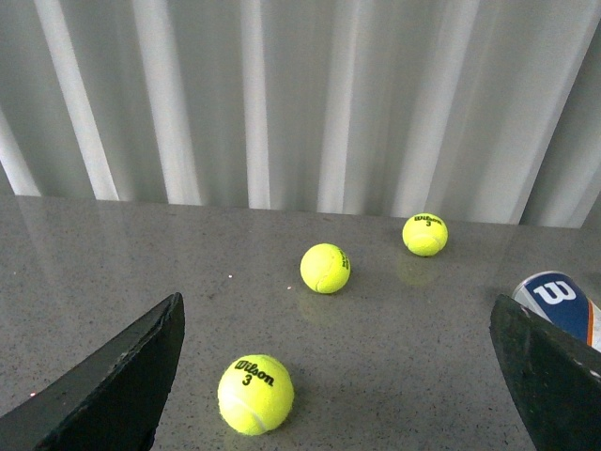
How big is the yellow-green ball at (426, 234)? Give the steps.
Real size ≈ 6.8 cm
Edge pixels: (402, 234), (447, 234)
Apparent size = 447 − 402 = 45 px
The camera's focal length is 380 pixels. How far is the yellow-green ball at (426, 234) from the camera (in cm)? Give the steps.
Distance = focal length × real size ÷ apparent size = 380 × 6.8 ÷ 45 = 57.4 cm
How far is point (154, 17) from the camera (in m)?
0.536
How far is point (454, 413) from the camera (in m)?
0.367
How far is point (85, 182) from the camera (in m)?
0.723
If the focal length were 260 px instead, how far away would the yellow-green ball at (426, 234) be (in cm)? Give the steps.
Distance = focal length × real size ÷ apparent size = 260 × 6.8 ÷ 45 = 39.3 cm
